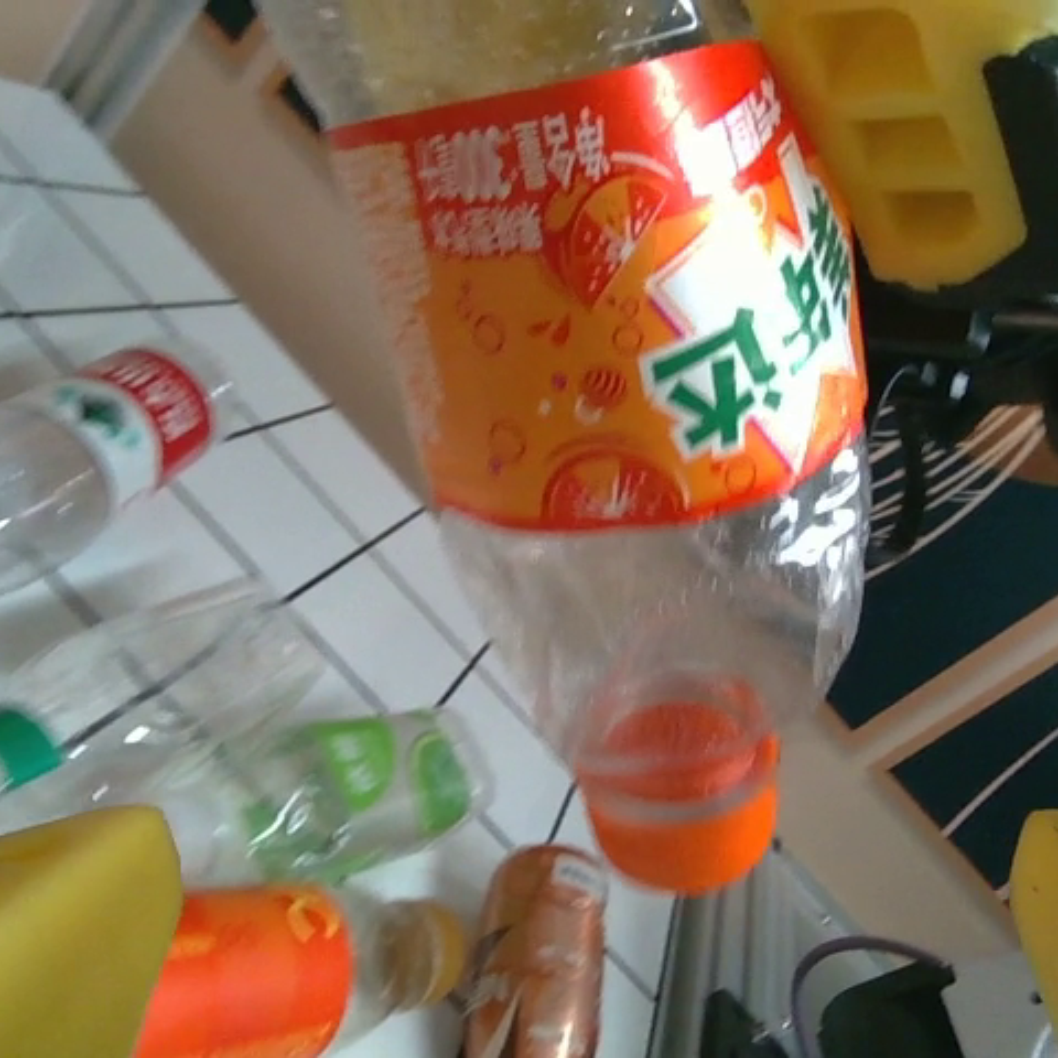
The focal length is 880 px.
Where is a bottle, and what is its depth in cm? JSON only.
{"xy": [20, 483], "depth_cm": 31.8}
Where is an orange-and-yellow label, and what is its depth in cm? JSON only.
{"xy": [609, 252], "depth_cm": 7.6}
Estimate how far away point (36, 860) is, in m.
0.077
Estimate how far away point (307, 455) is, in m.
0.567
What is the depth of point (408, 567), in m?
0.573
